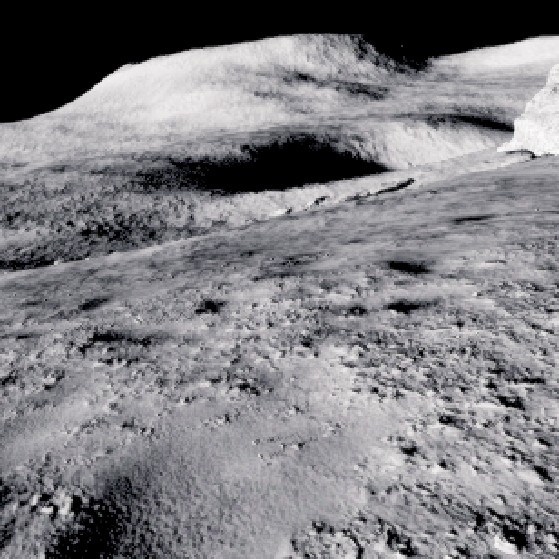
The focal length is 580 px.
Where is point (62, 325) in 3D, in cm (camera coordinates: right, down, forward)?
(-234, 50, 648)

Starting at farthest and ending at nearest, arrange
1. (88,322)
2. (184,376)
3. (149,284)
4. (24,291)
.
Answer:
(24,291) > (149,284) > (88,322) > (184,376)

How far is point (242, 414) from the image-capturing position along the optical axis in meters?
3.06

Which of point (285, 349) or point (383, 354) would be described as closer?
point (383, 354)

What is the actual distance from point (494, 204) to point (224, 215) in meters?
54.0

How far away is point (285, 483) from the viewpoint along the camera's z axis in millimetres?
2301

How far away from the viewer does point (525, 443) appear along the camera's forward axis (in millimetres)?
2189

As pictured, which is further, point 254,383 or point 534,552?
point 254,383

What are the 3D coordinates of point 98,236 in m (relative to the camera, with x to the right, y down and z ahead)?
(-18.01, -4.28, 59.51)

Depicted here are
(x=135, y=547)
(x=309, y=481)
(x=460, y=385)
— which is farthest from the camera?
(x=460, y=385)

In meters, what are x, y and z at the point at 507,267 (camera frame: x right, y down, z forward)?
(1.84, -0.09, 4.58)

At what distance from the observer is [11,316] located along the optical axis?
26.0 feet

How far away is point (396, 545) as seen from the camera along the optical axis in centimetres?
181

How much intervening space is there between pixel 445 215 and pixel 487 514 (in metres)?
9.82

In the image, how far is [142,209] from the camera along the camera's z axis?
236 ft

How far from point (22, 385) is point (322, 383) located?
2420mm

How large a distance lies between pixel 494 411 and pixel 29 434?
8.27 ft

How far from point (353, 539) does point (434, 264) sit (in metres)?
3.78

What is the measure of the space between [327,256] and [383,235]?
2215 millimetres

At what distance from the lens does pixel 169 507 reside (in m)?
2.30

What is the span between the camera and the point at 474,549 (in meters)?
1.72

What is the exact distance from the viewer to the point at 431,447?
231cm
